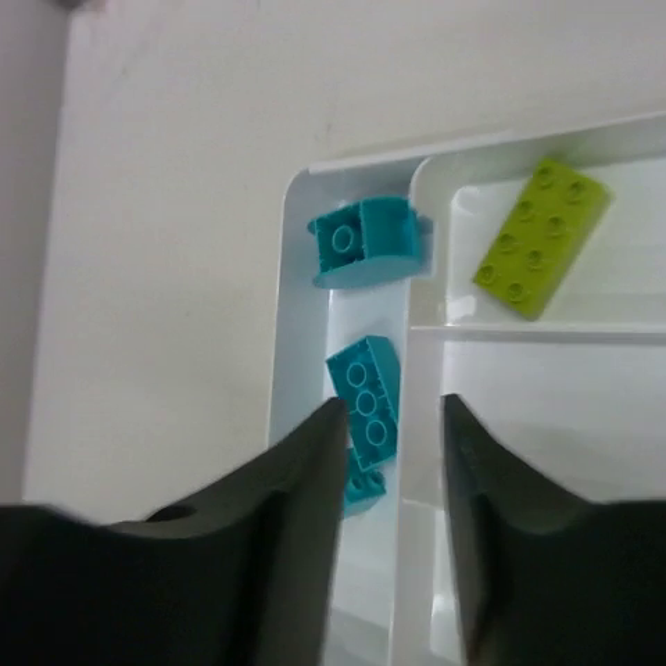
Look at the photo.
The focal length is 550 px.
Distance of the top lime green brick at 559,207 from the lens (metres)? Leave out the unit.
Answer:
0.232
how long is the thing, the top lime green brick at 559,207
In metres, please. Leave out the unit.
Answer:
0.063
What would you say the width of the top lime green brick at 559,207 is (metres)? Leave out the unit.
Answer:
0.034
